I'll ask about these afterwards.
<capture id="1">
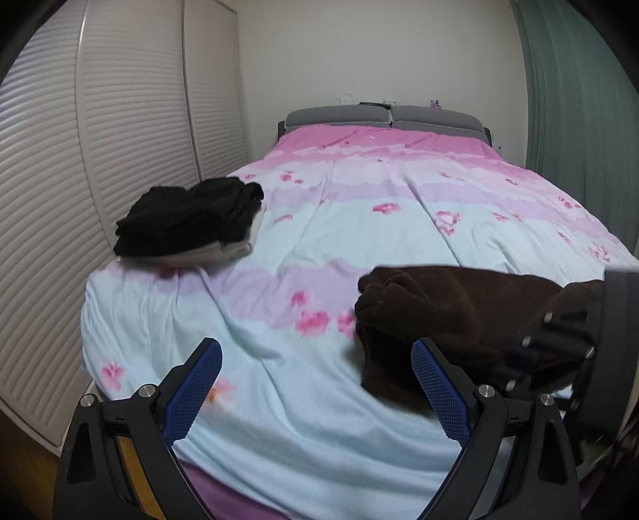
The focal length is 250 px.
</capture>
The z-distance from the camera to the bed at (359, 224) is 49.3 centimetres.
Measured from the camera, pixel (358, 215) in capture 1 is 52.3 centimetres away.
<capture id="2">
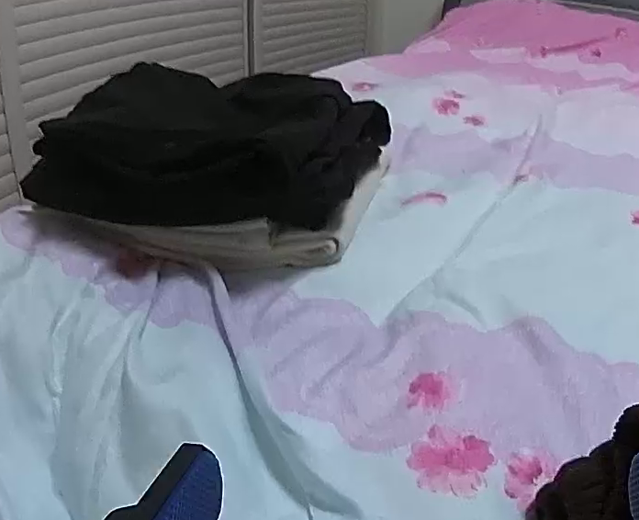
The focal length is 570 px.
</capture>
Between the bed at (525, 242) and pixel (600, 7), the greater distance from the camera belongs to pixel (600, 7).
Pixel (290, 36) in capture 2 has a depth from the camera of 194.4 centimetres.
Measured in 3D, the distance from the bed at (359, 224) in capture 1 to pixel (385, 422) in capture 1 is 38.7 centimetres.
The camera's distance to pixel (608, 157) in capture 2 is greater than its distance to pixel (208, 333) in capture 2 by 23.4 centimetres.
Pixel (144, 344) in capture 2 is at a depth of 37.1 centimetres.
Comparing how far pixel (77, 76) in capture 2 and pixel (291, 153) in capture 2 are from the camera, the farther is pixel (77, 76) in capture 2.
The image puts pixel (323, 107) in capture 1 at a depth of 182.7 centimetres.
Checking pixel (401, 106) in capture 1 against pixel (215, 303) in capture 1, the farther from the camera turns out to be pixel (401, 106) in capture 1.
